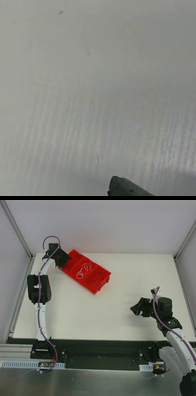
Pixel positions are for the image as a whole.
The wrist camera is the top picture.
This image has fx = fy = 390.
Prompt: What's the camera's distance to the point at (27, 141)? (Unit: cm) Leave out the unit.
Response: 27.1

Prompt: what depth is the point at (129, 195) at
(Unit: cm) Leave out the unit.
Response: 12.7

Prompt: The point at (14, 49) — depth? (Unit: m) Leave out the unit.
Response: 0.286

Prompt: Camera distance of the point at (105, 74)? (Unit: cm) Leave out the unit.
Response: 26.3

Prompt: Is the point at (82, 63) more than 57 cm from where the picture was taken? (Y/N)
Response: N

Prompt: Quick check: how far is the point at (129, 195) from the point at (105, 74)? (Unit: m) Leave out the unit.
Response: 0.143

